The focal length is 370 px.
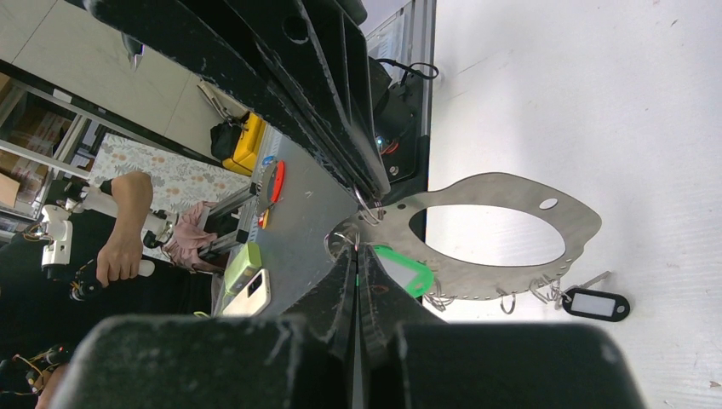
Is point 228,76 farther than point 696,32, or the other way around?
point 696,32

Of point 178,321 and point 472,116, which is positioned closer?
point 178,321

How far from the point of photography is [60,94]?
2.134 metres

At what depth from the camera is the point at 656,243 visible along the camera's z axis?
0.914 ft

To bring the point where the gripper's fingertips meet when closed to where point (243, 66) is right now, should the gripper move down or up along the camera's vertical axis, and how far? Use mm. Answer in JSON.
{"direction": "up", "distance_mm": 67}

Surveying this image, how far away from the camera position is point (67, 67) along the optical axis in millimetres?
2146

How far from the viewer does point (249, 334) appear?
32 millimetres

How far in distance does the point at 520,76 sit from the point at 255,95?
15.67 inches

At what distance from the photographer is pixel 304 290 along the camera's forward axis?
0.598 meters

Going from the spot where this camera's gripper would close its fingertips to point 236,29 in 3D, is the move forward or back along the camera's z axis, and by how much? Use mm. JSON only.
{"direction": "back", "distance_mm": 30}

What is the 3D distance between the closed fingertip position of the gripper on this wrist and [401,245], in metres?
0.054

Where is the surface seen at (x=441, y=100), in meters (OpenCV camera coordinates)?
(0.115, -0.155, 0.530)

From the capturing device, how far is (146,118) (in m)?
2.406

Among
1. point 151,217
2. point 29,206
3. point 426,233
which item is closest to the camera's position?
point 426,233

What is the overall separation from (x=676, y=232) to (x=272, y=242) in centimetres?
63.1

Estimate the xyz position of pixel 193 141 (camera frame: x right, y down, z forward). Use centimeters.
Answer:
(-118.4, -47.0, 258.0)

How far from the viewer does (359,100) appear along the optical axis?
0.176 meters

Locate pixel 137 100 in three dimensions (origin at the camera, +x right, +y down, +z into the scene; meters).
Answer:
(-1.465, -0.698, 2.382)

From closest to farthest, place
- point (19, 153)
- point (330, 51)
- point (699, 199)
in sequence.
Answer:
point (330, 51) → point (699, 199) → point (19, 153)

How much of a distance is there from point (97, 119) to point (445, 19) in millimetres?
2445

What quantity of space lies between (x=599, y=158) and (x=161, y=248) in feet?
3.483

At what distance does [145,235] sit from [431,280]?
104.6cm

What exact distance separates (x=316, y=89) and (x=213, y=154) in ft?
8.860

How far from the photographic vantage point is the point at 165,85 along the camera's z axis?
2.501 metres

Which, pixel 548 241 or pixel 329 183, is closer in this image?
pixel 548 241

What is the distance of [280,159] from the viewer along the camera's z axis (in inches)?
34.59

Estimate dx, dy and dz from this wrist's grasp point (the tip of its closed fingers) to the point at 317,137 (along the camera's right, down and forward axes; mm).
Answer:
(-17, -46, -1)
